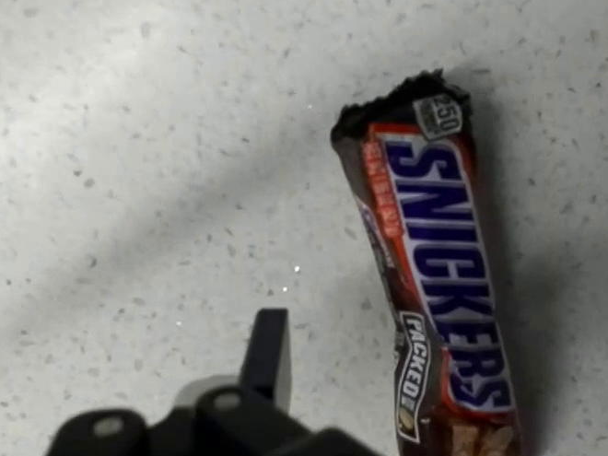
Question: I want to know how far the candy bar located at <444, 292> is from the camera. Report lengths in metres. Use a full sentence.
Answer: The candy bar located at <444, 292> is at a depth of 0.165 metres.

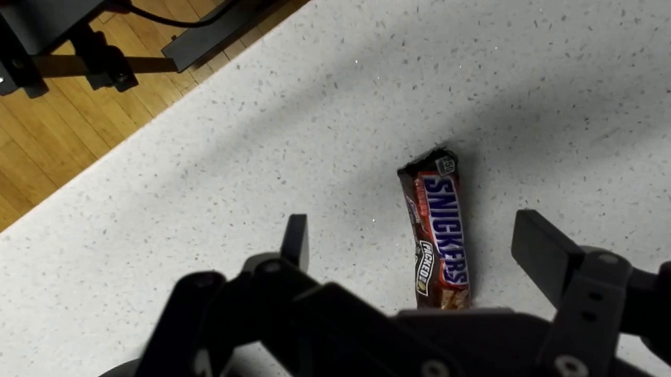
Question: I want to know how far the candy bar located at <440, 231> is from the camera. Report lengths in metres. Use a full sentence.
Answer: The candy bar located at <440, 231> is at a depth of 0.226 metres.

